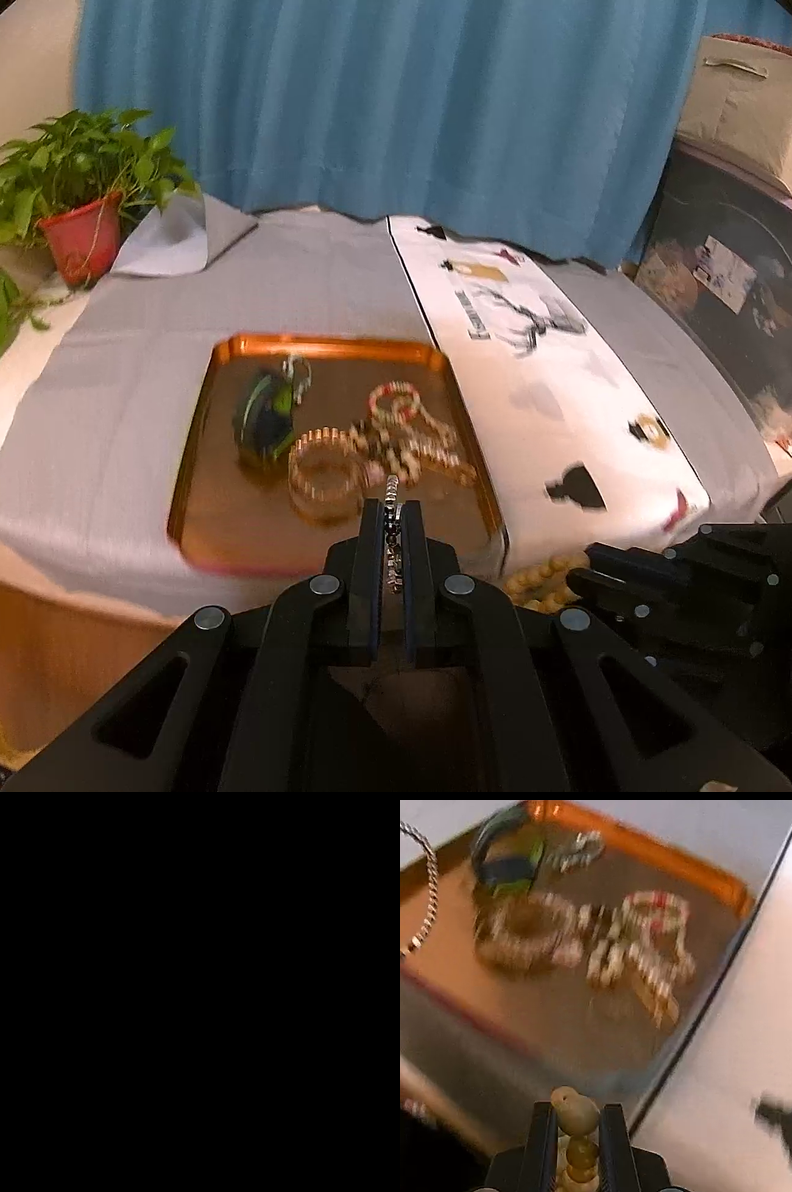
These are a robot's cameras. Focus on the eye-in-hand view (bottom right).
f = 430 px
the point at (708,1039) distance from lens:
27.0 cm
the point at (516,1041) distance from lens:
23.3 cm
the point at (579,958) distance from lens:
29.8 cm
the point at (698,1105) distance from lens:
23.9 cm
the point at (717,835) distance from lens:
44.8 cm
the point at (691,981) distance from lens:
29.7 cm
measured depth of the point at (591,978):
28.8 cm
3D dist the point at (579,958) to the point at (717,835):
26.2 cm
